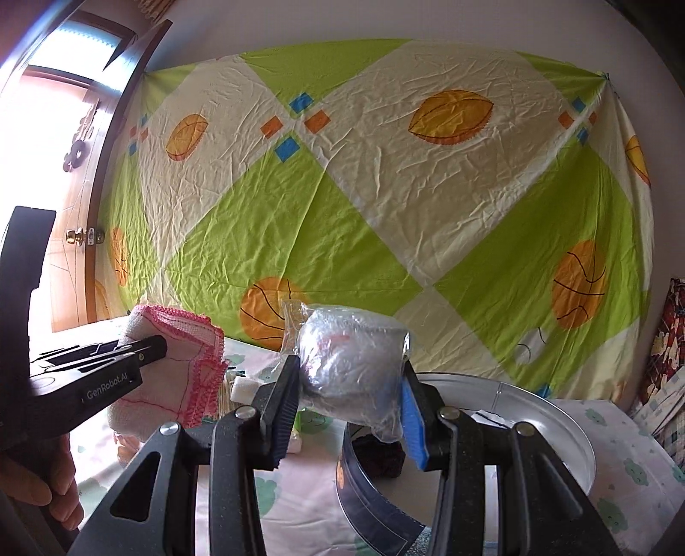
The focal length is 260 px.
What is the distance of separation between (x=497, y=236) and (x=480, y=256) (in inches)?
1.71

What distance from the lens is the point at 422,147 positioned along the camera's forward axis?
352 millimetres

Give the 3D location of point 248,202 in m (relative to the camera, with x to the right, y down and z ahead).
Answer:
(-0.172, -0.163, 0.427)

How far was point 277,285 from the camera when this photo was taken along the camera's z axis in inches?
17.27

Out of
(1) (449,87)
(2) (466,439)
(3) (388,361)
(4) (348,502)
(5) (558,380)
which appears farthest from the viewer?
(5) (558,380)

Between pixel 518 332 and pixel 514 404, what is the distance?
140mm

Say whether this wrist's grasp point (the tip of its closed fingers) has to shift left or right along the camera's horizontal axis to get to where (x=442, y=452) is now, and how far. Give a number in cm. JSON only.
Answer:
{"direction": "right", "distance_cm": 2.7}

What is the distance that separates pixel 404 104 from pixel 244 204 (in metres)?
0.329

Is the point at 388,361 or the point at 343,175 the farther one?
the point at 343,175

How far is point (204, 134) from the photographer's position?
1.427ft

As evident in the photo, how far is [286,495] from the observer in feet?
0.579

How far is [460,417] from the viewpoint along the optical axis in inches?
2.80

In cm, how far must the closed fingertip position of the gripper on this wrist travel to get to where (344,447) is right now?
10.3

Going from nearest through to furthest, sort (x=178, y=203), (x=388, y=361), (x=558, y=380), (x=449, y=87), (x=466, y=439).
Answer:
(x=466, y=439) < (x=388, y=361) < (x=449, y=87) < (x=558, y=380) < (x=178, y=203)

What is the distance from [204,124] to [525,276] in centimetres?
70.8

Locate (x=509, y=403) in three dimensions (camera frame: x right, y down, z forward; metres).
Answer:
(0.226, 0.151, 0.290)

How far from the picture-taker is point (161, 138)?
46.7cm

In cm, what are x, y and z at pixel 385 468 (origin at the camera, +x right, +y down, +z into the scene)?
(3.6, 15.7, 19.8)

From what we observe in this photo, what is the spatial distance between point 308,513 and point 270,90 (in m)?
0.643

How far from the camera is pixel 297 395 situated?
0.341 ft

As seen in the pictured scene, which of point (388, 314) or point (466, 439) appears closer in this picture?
point (466, 439)

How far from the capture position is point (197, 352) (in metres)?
0.188

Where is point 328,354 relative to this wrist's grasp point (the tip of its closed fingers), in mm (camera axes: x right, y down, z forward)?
(-8, -11, -20)

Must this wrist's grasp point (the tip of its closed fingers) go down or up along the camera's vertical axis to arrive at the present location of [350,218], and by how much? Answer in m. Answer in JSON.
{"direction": "up", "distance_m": 0.153}

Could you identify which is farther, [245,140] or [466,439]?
[245,140]

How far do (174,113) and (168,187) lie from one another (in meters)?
0.221

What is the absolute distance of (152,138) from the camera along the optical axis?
1.559 feet
